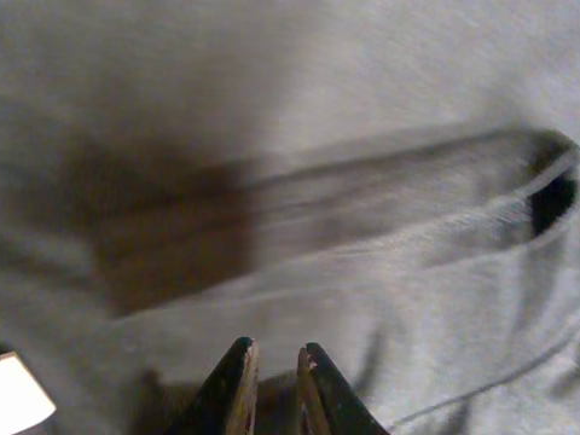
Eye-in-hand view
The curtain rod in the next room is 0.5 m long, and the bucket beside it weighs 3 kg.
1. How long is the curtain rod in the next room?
The curtain rod is 0.5 m long.
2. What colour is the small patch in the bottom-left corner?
White
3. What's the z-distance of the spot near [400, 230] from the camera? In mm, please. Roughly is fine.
141 mm
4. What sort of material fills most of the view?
Cloth
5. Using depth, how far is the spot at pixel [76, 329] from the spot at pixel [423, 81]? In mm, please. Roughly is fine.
141 mm
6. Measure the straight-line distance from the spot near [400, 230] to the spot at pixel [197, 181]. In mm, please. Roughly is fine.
72 mm
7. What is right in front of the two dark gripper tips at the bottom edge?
Wrinkled grey fabric
